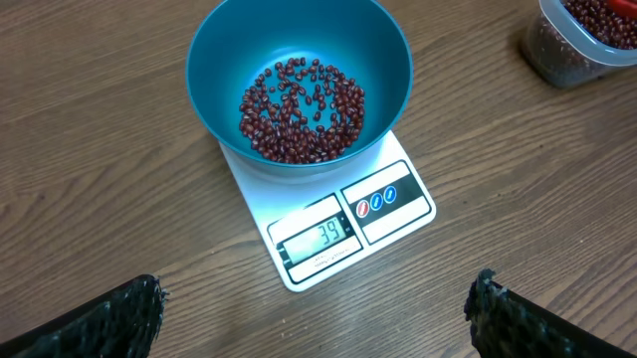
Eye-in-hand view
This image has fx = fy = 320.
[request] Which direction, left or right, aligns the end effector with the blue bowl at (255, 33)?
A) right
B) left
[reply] B)
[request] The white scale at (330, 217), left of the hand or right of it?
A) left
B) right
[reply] B)
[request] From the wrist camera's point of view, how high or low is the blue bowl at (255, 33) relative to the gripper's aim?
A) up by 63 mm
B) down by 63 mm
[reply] A)
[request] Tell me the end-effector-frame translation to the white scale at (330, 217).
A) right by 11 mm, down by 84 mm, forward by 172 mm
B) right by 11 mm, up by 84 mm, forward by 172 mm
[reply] A)
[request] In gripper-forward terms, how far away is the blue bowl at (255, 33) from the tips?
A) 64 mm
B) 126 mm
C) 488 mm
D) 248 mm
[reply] D)
